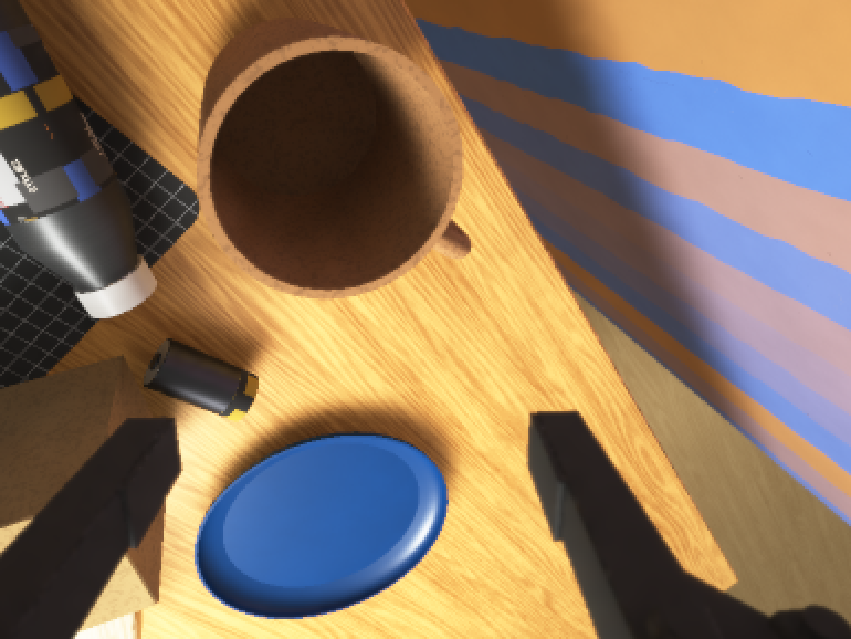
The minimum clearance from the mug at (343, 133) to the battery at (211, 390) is 8.4cm.
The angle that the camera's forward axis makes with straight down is 37 degrees.
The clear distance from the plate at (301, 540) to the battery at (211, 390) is 3.8cm.
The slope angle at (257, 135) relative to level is 0 degrees.
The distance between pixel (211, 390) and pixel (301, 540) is 15.9cm.
